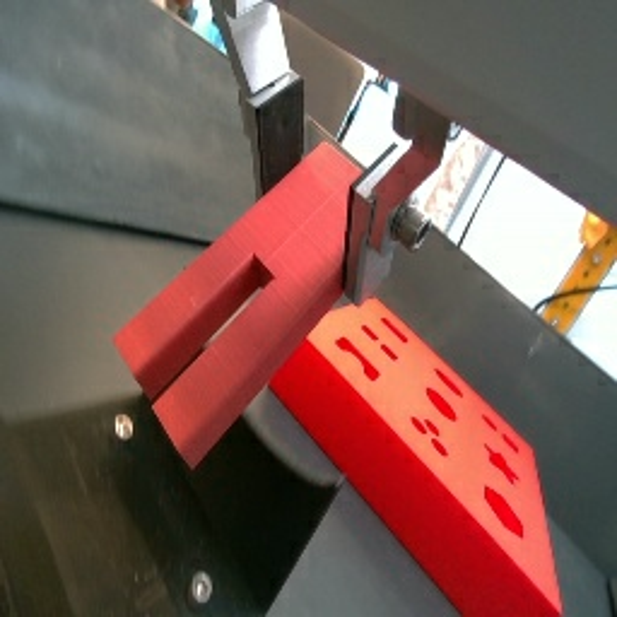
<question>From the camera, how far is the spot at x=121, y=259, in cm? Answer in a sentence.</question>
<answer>The camera is separated from the spot at x=121, y=259 by 33.0cm.</answer>
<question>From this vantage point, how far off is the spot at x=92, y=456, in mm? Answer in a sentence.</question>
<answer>The spot at x=92, y=456 is at a depth of 184mm.</answer>
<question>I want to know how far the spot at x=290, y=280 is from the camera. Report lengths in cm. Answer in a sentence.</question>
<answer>The spot at x=290, y=280 is at a depth of 12.4cm.</answer>
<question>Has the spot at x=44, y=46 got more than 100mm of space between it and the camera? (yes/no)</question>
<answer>Yes</answer>
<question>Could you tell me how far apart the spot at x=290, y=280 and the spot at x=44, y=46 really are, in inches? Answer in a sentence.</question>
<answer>Between the spot at x=290, y=280 and the spot at x=44, y=46, the distance is 13.1in.</answer>
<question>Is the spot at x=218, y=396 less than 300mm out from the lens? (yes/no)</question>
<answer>Yes</answer>
